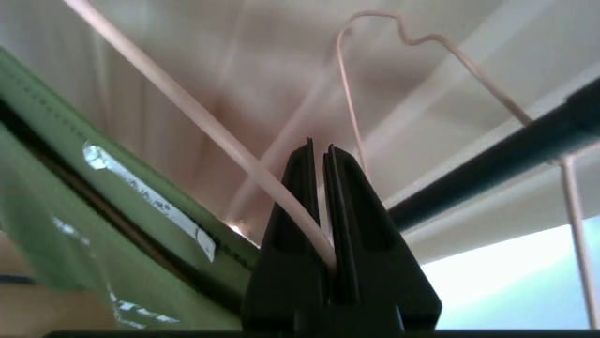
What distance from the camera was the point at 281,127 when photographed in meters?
0.54

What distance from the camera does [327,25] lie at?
0.36m

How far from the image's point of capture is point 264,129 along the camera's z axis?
1.811ft

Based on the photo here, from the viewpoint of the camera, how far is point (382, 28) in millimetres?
360

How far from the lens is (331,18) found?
1.155 feet

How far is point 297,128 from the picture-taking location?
1.754 ft

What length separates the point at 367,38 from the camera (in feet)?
1.22

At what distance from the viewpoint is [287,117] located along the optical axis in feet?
1.69
